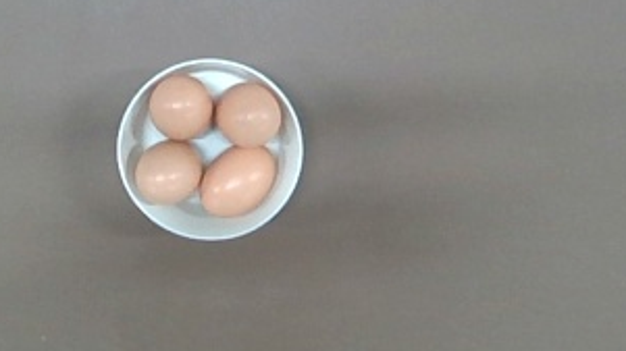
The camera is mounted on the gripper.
<question>0.07 m: is the bowl wider than that? Return a boolean.</question>
<answer>true</answer>
<question>Depth reading at the egg at pixel (238,181)? Report lengths in meters. Digits only.</question>
<answer>0.516</answer>
<question>How much jaw opening does the egg at pixel (238,181) require? Report lengths in meters. Digits only.</question>
<answer>0.046</answer>
<question>what is distance of the bowl to the camera
Report lengths in meters. Digits only.</question>
<answer>0.528</answer>
